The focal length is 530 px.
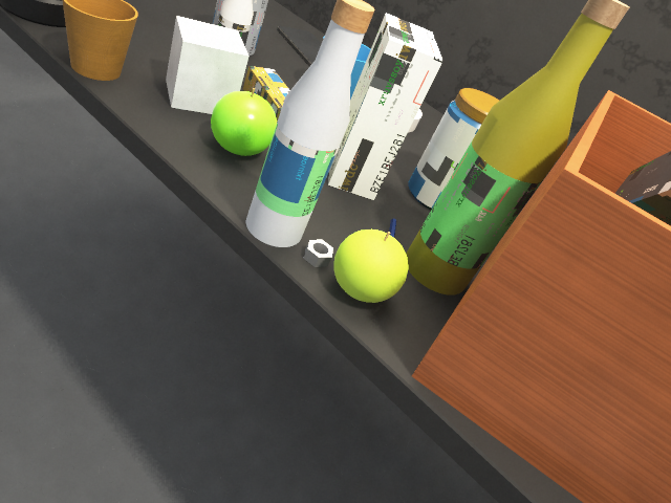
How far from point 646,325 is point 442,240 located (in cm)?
21.9

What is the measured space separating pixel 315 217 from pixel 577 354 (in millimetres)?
308

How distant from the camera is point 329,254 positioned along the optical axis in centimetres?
52.1

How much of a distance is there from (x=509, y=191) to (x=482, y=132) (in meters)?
0.059

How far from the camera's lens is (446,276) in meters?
0.545

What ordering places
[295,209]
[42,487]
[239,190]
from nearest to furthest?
[295,209]
[239,190]
[42,487]

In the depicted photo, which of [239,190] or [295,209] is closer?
[295,209]

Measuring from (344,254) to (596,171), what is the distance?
318 millimetres

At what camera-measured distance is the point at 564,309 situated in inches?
14.26

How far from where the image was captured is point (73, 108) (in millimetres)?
1757

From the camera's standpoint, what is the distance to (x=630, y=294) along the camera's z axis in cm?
33.6

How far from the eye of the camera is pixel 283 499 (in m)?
1.029

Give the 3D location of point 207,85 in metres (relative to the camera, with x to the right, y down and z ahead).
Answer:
(-0.157, -0.203, 0.643)

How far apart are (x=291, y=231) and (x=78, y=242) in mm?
1019

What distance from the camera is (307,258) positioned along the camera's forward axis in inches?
20.46

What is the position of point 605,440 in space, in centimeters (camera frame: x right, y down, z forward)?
(19.9, 14.0, 38.8)

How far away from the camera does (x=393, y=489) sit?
112.8cm

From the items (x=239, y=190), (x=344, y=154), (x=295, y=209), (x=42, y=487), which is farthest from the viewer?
(x=42, y=487)

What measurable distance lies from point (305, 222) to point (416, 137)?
39.9 cm

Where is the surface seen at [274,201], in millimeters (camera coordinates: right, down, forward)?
(-57, -46, 490)

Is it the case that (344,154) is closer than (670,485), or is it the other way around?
(670,485)

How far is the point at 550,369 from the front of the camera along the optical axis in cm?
38.6

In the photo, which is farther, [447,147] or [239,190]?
[447,147]
